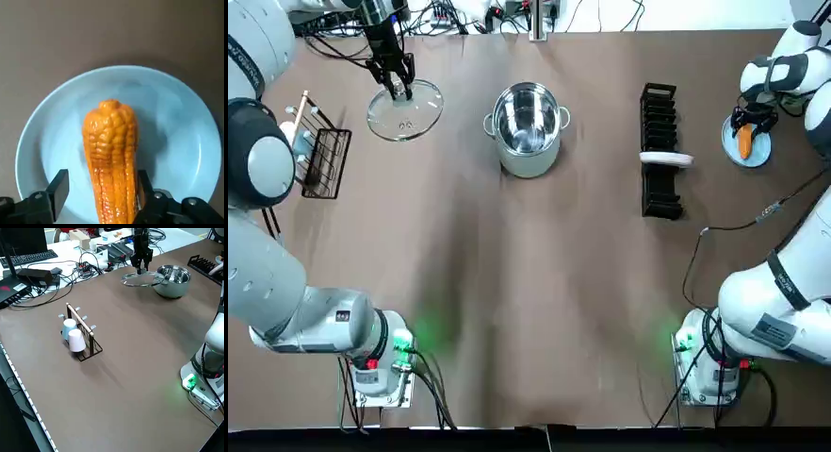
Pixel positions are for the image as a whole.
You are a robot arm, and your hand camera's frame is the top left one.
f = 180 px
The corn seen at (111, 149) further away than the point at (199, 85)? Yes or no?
no
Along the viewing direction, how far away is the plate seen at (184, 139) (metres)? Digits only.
0.18
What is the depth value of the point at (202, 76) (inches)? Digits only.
7
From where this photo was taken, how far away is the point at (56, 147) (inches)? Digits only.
7
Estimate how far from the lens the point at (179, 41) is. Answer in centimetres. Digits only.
16
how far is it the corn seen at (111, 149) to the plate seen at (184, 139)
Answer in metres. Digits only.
0.09
